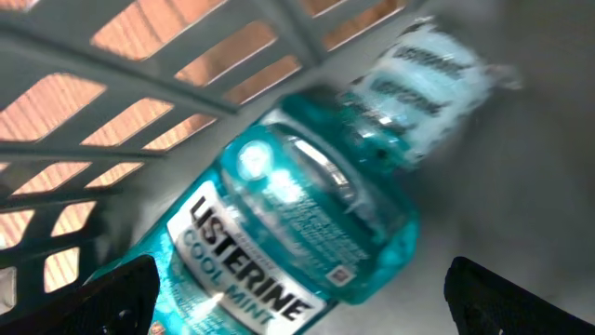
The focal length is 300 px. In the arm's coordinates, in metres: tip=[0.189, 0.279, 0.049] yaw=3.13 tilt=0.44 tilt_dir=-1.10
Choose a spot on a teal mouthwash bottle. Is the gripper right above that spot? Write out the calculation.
Teal mouthwash bottle: at (282, 240)
Going straight down, the gripper lands at: (296, 274)
Error right in the image ~ -0.004 m
Error up in the image ~ 0.012 m
Image right, in the arm's axes = (cos(yaw), sin(yaw)) = (cos(3.13), sin(3.13)) = (-1.000, 0.012)
Image up, in the arm's axes = (-sin(yaw), cos(yaw)) = (-0.012, -1.000)
Move = error right * image right + error up * image up = -0.004 * (-1.000, 0.012) + 0.012 * (-0.012, -1.000) = (0.004, -0.012) m
New position = tip + move = (0.189, 0.279) + (0.004, -0.012) = (0.193, 0.267) m
Length of the move = sqrt(0.004**2 + (-0.012)**2) = 0.013 m
Lined up (within 0.02 m)? 0.013 < 0.02, so yes
